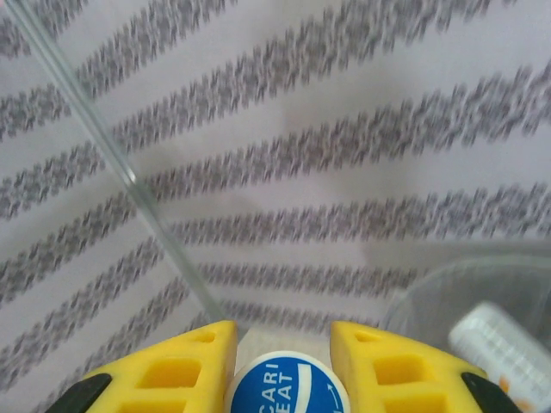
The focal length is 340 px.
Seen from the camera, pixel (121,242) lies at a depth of thirty-two inches.
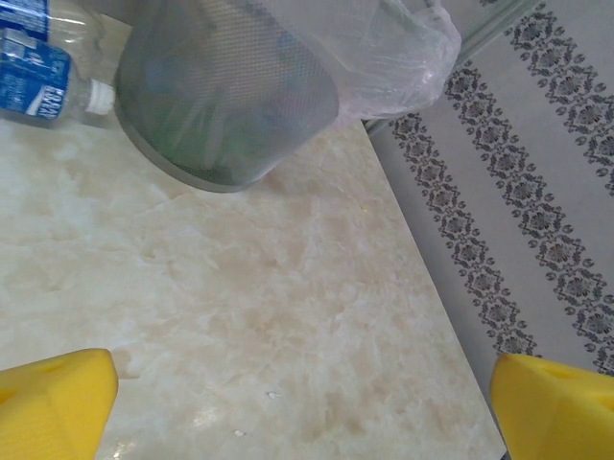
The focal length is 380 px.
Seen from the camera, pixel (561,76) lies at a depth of twenty-four inches.
